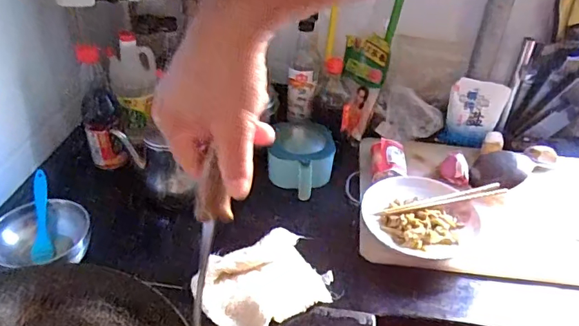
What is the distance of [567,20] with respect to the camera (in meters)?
0.882

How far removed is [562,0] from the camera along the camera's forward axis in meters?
0.854

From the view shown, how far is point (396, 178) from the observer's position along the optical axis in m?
0.830

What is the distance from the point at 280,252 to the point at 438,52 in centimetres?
54.2

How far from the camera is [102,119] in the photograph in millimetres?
824

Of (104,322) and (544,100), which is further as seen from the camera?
(544,100)

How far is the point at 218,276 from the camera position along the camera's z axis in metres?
0.680

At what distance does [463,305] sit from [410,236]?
4.94 inches

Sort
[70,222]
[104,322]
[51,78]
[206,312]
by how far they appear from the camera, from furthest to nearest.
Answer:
[51,78], [70,222], [206,312], [104,322]

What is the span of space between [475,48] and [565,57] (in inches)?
6.89

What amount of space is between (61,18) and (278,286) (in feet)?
1.837

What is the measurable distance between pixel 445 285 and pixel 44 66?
0.738m

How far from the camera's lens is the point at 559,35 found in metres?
0.912

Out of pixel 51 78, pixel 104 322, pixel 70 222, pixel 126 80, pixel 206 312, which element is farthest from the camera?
pixel 126 80

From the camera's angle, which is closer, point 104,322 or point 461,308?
point 104,322

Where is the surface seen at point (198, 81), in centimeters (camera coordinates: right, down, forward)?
(-5.4, -4.9, 27.9)

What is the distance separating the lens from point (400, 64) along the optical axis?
3.314 ft

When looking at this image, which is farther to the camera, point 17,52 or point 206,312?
point 17,52

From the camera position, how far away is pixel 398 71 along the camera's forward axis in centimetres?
102.6

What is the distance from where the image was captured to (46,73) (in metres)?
0.787

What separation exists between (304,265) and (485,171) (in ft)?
1.356

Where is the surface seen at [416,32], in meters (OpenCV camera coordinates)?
(0.250, -0.258, 0.925)

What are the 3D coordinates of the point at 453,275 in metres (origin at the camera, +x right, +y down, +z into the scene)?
(0.255, 0.175, 0.728)
